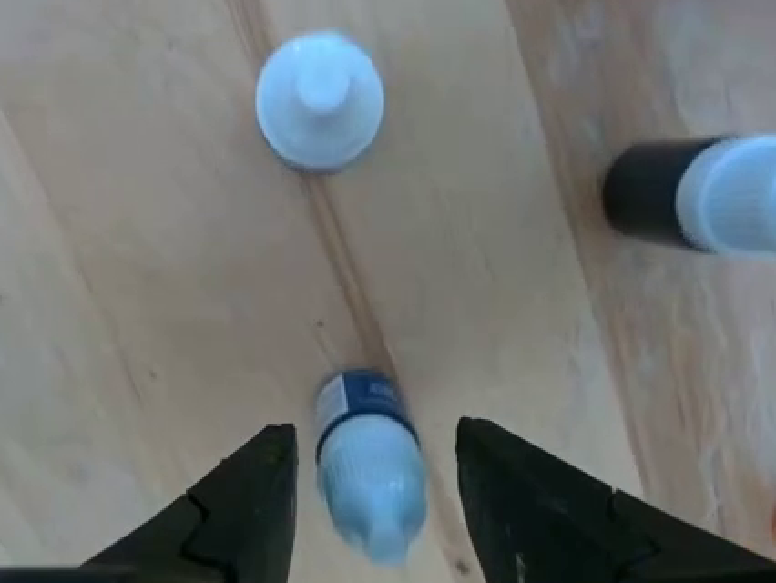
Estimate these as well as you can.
[request] The white cap at 319,82 less wide than 3.5 centimetres?
[reply] yes
